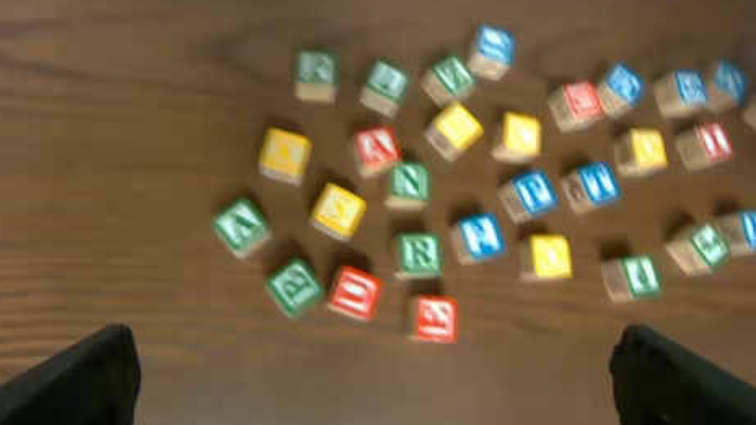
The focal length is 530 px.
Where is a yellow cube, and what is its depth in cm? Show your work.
Pixel: (339, 209)
Edge pixels: (327, 233), (348, 191)
Size in pixels = sqrt((348 - 327)**2 + (233 - 191)**2) = 47 px
Real size ~ 3.6 cm
Depth = focal length * real size / size in pixels = 530 * 3.6 / 47 = 40.6 cm
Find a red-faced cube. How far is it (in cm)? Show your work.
Pixel: (354, 298)
Edge pixels: (332, 285), (378, 302)
Size in pixels = sqrt((378 - 332)**2 + (302 - 285)**2) = 49 px
Real size ~ 3.5 cm
Depth = focal length * real size / size in pixels = 530 * 3.5 / 49 = 37.9 cm
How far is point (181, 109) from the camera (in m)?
0.434
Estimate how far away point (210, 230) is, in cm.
40.9
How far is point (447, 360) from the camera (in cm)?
41.0
